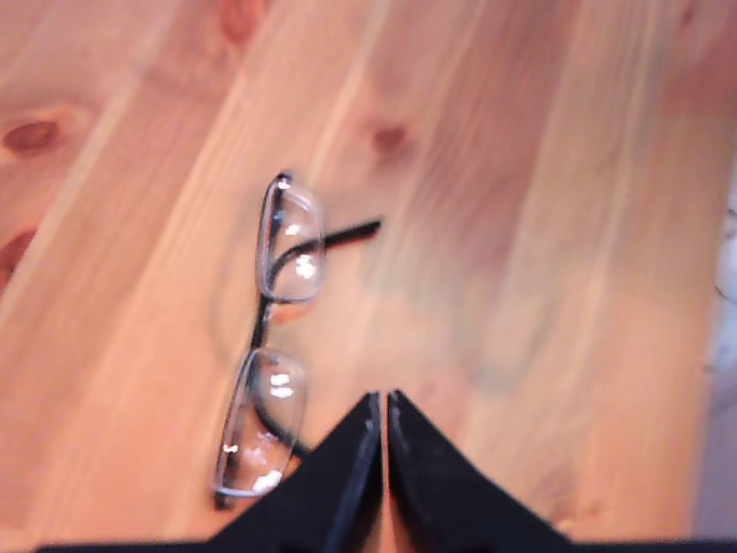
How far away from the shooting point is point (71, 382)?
0.833 ft

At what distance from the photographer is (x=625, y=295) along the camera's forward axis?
0.279 m

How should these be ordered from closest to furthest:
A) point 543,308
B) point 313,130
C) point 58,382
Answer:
point 58,382 < point 543,308 < point 313,130

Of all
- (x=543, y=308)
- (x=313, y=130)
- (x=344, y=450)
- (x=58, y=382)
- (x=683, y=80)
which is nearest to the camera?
(x=344, y=450)

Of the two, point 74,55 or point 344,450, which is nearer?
point 344,450

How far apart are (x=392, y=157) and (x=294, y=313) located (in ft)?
0.272

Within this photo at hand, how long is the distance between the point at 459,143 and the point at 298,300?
101 mm

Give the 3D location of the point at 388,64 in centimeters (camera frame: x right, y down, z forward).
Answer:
(0.9, -9.9, 30.9)

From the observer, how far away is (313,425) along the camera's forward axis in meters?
0.254

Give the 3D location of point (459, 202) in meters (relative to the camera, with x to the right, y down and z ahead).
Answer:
(0.039, -0.032, 0.288)

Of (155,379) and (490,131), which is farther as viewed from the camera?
(490,131)

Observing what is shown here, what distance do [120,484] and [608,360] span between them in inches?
7.58

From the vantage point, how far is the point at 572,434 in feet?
0.850

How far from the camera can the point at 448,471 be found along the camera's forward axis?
0.319ft

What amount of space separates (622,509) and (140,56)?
0.907 ft

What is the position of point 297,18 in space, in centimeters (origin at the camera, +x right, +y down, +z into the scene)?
(-3.4, -12.2, 31.4)

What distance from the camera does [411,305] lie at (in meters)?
0.272

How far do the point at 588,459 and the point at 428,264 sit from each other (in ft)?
0.319

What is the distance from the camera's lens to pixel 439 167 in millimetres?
293

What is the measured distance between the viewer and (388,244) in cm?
28.0

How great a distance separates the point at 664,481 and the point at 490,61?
0.195m

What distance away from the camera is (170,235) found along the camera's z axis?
10.83 inches
